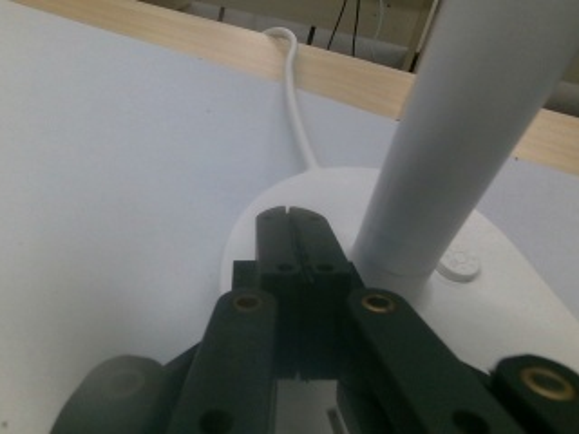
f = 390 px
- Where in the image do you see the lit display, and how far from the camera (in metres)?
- This photo doesn't show any lit display.
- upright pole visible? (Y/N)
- Y
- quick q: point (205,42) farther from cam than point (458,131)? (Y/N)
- Y
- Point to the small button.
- (456,266)
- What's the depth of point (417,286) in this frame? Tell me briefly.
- Somewhere near 0.110 m.
